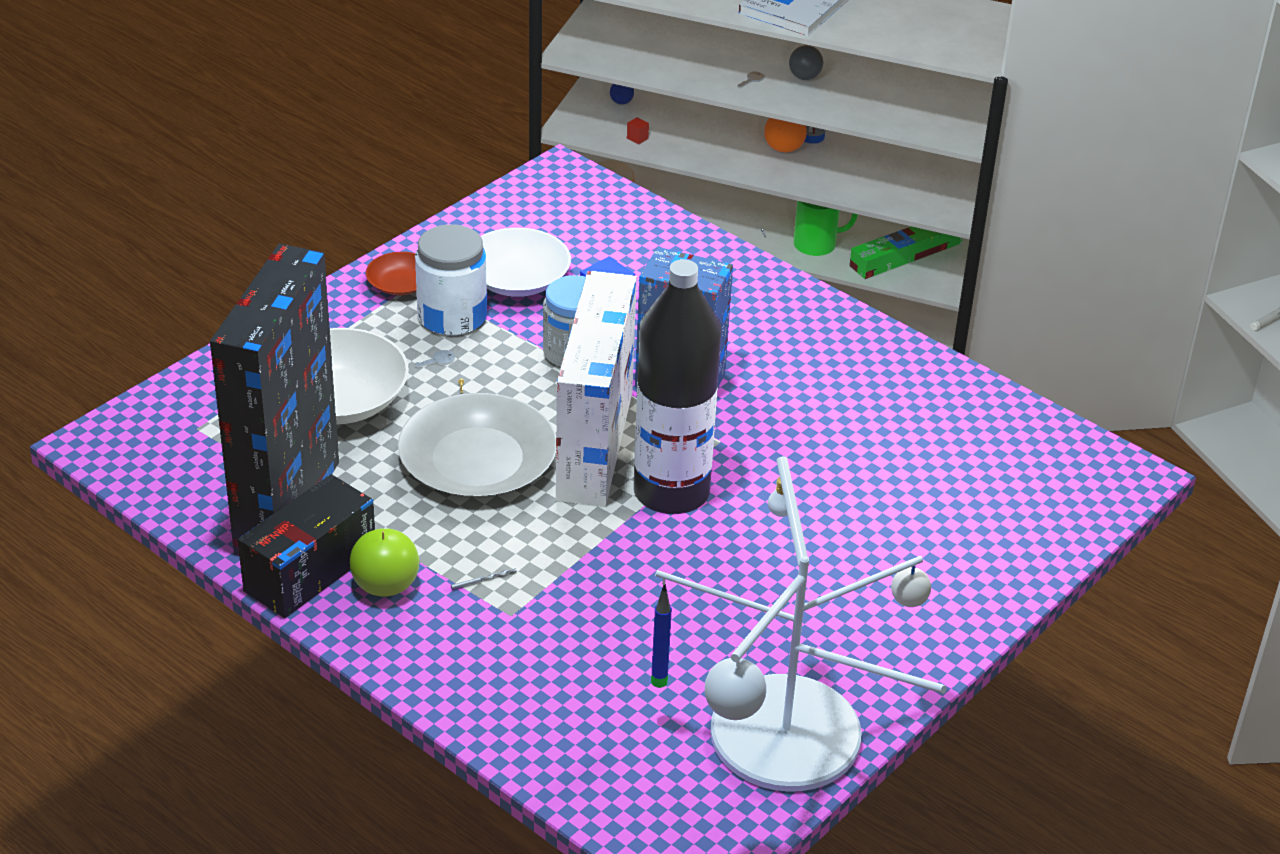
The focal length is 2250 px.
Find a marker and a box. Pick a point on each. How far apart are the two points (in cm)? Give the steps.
Marker: at (661, 640), depth ≈ 221.5 cm
Box: at (595, 388), depth ≈ 243.5 cm
Gap across the image ≈ 26.1 cm
Depth gap = 243.5 - 221.5 = 22.0 cm
Distance = √(gap across the image² + depth gap²) = √(26.1² + 22.0²) = 34.1 cm
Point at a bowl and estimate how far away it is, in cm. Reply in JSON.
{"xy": [393, 273], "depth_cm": 286.6}
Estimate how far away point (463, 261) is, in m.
2.708
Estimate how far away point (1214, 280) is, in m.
3.779
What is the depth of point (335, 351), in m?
2.710
